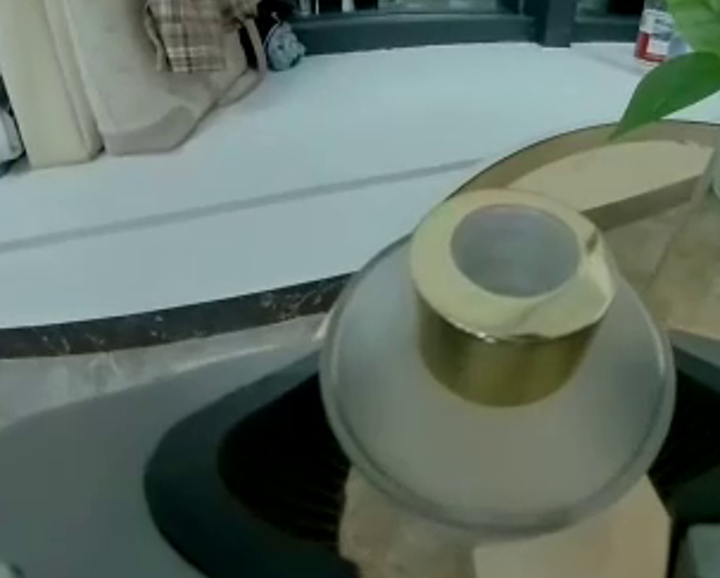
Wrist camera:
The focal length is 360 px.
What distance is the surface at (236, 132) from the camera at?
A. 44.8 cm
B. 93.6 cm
A. 44.8 cm
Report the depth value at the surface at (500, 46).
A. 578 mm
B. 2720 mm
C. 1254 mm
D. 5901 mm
A. 578 mm
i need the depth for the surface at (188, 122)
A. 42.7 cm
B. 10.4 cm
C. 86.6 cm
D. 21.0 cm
A. 42.7 cm
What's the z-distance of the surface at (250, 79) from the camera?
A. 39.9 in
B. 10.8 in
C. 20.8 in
C. 20.8 in
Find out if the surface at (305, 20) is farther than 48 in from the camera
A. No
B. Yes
A. No
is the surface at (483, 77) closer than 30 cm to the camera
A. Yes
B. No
B. No
